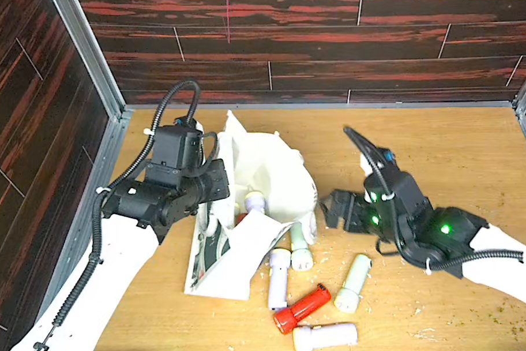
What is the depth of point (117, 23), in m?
1.014
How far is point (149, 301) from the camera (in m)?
0.871
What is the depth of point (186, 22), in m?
1.026
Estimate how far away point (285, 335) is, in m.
0.816
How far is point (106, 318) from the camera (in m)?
0.459
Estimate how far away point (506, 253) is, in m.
0.508
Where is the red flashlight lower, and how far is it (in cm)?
(286, 318), 81.4 cm
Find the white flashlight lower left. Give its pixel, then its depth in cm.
(278, 278), 86.9 cm
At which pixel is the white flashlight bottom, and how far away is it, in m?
(307, 338), 0.805 m
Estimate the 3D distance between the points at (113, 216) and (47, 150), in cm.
54.7
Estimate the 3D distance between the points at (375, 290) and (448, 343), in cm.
16.7
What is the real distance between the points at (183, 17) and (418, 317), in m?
0.844
